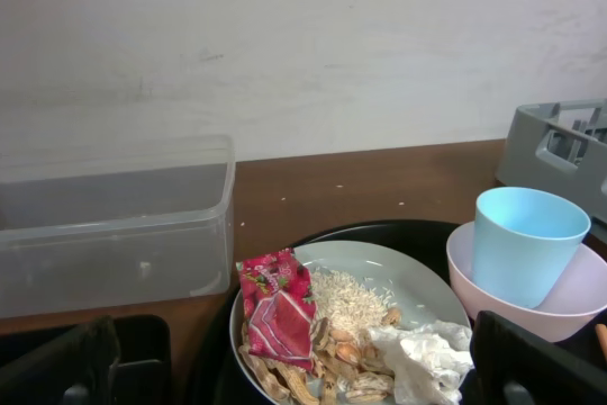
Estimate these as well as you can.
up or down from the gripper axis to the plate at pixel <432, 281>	down
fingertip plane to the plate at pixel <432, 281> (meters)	0.195
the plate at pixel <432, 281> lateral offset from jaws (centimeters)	right 12.2
